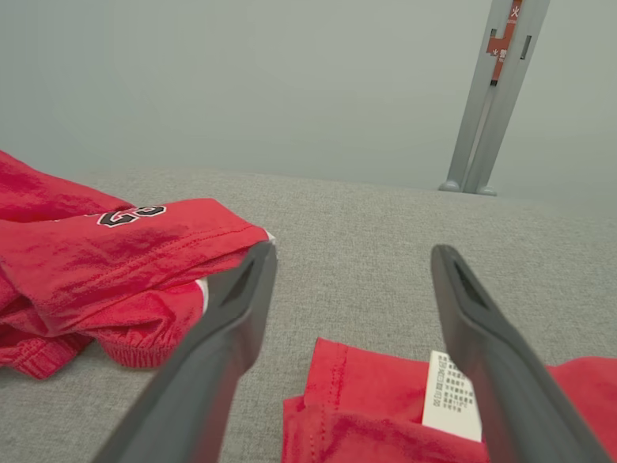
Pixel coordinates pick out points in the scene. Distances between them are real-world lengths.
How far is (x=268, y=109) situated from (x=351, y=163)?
0.575ft

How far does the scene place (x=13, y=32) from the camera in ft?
2.136

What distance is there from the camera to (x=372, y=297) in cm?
25.9

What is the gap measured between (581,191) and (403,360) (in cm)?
67.1

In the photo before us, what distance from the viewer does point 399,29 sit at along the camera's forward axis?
58.2 centimetres

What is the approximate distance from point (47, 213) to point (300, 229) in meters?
0.171

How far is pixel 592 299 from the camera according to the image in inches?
10.30

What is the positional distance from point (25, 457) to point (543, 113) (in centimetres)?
74.3

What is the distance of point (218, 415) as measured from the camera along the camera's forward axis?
7.2 cm

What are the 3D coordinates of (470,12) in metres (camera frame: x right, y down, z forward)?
(0.242, -0.329, 0.556)

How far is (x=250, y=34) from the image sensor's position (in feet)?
2.012

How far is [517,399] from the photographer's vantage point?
2.45 inches

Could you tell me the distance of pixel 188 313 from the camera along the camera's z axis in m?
0.211

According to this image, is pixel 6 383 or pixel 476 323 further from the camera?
pixel 6 383

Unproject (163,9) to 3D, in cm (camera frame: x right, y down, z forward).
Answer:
(-22.3, -34.2, 60.9)

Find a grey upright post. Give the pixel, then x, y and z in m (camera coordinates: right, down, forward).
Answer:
(491, 82), at (0.298, -0.244, 0.606)

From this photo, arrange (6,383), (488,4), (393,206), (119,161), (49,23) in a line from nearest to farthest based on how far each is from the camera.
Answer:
(6,383)
(393,206)
(488,4)
(49,23)
(119,161)

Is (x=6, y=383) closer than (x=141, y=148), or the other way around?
(x=6, y=383)
